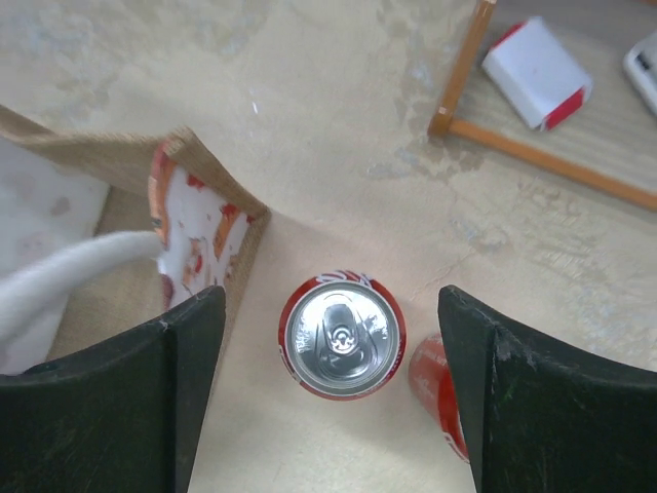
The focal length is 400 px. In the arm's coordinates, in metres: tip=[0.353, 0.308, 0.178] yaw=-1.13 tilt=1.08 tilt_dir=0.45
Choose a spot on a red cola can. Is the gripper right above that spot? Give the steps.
Red cola can: pixel (341, 326)
Where the gripper would land: (334, 301)
Error right in the picture ~ 0.002 m
Error up in the picture ~ -0.011 m
Picture right, in the arm's axes = (cos(yaw), sin(yaw)) = (cos(-1.13), sin(-1.13)) = (0.427, -0.904)
Picture up, in the arm's axes = (-sin(yaw), cos(yaw)) = (0.904, 0.427)
Move = error right * picture right + error up * picture up = 0.002 * (0.427, -0.904) + (-0.011) * (0.904, 0.427) = (-0.009, -0.007) m
Target = tip + move = (0.353, 0.308) + (-0.009, -0.007) = (0.344, 0.301) m
Distance to move = sqrt((-0.009)**2 + (-0.007)**2) = 0.011 m
Lined up (within 0.02 m)? 0.011 < 0.02, so yes
